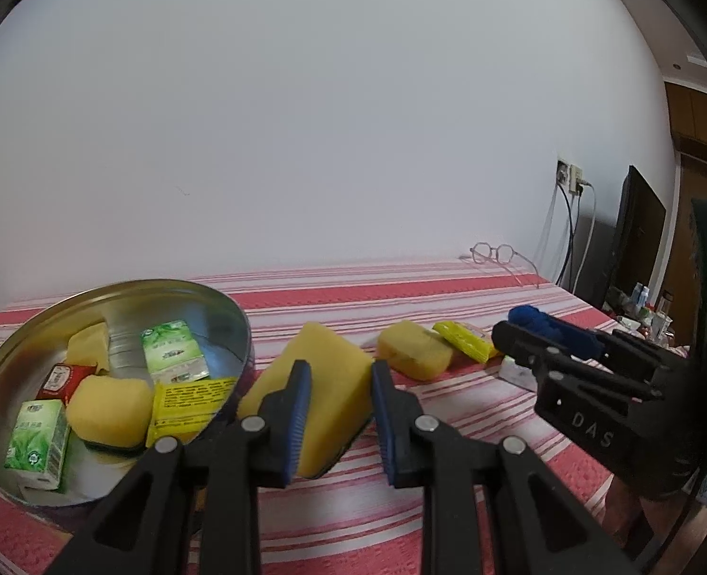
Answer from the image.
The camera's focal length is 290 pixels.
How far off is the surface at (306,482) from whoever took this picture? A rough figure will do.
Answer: From the lens, the surface at (306,482) is about 15 centimetres away.
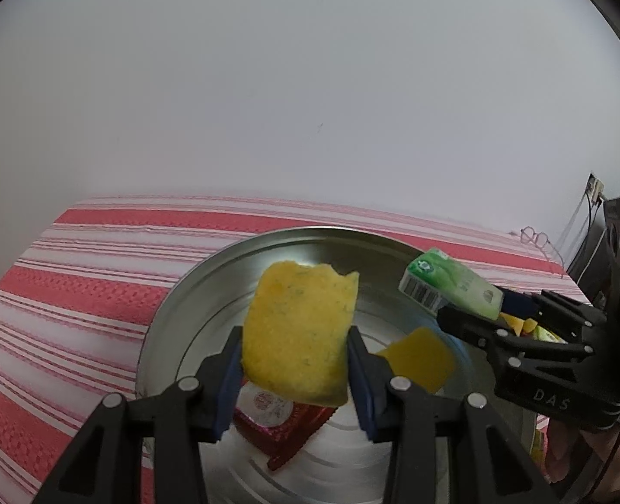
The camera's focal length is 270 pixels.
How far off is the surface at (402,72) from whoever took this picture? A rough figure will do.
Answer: From the lens, the surface at (402,72) is about 35 centimetres away.
